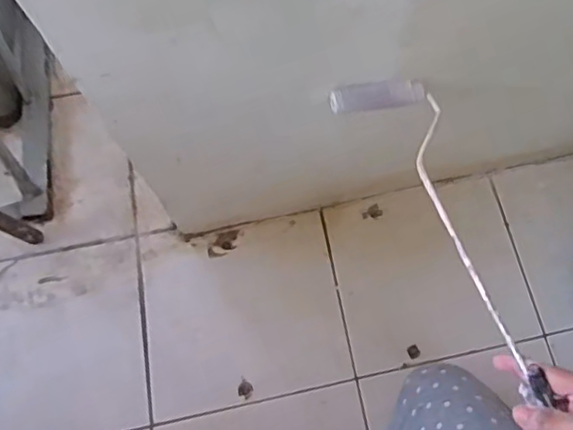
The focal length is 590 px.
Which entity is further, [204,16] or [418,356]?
[418,356]

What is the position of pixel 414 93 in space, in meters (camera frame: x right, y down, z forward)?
(0.159, -0.147, 0.696)

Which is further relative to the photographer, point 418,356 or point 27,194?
point 27,194

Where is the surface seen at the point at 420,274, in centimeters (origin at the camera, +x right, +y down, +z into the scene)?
(22.4, 9.8, 93.7)

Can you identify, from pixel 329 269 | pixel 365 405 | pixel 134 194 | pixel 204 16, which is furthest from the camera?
pixel 134 194

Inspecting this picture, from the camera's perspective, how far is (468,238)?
39.04 inches

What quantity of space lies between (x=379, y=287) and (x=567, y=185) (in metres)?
0.390

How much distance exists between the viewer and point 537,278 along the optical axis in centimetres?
91.1

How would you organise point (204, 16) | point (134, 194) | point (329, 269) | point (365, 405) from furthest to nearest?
1. point (134, 194)
2. point (329, 269)
3. point (365, 405)
4. point (204, 16)

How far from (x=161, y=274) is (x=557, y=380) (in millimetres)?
687

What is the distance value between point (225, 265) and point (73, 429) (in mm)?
319

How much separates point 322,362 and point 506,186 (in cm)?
43.3

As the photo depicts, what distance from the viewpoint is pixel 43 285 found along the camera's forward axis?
0.997 meters

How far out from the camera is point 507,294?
95.8cm

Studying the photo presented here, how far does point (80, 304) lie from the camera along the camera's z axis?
0.967m

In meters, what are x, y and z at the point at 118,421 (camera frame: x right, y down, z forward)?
(-0.237, 0.301, 0.904)

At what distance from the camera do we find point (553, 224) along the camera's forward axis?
946 millimetres

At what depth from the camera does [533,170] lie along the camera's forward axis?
1.000 metres

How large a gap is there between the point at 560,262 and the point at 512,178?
168 mm

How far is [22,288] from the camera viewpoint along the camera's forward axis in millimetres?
1000

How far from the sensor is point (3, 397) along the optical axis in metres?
0.940

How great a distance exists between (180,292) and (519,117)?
2.101 feet

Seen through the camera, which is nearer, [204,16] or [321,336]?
[204,16]
